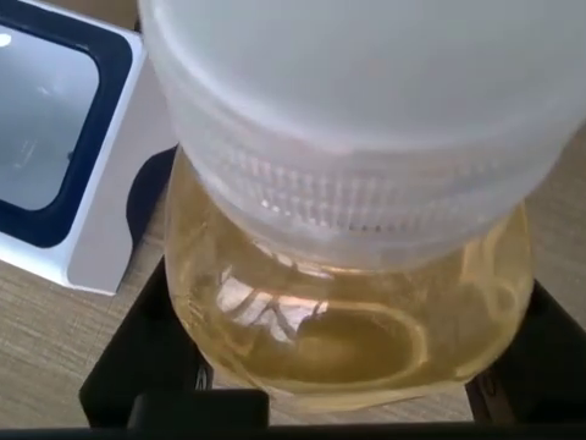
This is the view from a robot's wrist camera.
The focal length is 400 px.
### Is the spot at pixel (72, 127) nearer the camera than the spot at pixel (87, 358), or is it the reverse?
Comparing how far the spot at pixel (72, 127) and the spot at pixel (87, 358) are from the camera, the nearer is the spot at pixel (72, 127).

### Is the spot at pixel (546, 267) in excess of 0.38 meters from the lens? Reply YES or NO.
NO.

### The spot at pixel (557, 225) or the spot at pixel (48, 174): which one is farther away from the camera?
Between the spot at pixel (48, 174) and the spot at pixel (557, 225), the one that lies farther from the camera is the spot at pixel (557, 225).

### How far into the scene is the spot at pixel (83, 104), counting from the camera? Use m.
Seen from the camera, the spot at pixel (83, 104) lies at a depth of 0.151 meters.

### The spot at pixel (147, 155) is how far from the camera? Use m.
The image puts the spot at pixel (147, 155) at a depth of 0.159 meters.

